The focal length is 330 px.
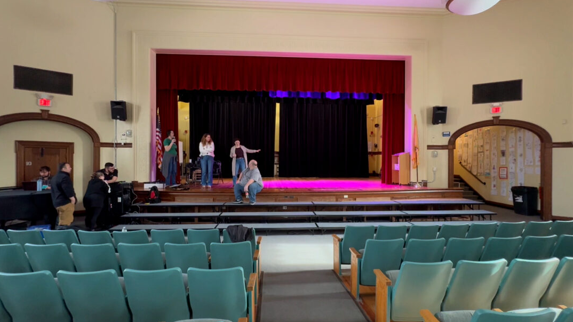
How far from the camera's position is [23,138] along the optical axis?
28.6ft

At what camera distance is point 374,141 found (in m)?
16.3

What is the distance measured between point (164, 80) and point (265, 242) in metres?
6.58

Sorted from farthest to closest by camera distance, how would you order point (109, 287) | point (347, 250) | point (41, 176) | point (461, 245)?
point (41, 176)
point (347, 250)
point (461, 245)
point (109, 287)

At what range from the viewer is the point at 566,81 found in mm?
9024

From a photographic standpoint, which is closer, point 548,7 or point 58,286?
point 58,286

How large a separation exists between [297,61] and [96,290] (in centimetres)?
930

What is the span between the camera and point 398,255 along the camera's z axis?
12.4ft

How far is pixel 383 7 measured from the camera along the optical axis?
398 inches

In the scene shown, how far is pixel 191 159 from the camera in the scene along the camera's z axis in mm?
14813

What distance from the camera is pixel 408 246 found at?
3761 mm

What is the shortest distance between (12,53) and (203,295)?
29.9 feet

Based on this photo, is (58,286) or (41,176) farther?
(41,176)

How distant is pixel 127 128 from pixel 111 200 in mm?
2729

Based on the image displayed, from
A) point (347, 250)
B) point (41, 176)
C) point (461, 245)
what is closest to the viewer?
point (461, 245)

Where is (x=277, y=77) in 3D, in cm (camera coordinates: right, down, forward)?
(-30, -269, 1060)

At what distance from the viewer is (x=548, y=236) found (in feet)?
12.6

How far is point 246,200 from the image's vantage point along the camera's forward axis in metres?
8.59

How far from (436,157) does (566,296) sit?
8033 mm

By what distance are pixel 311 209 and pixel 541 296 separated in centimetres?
598

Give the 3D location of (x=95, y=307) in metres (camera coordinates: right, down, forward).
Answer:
(-1.48, 1.14, 2.54)

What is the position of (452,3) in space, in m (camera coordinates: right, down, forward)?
(2.77, -2.61, 5.48)

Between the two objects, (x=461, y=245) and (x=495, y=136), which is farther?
(x=495, y=136)
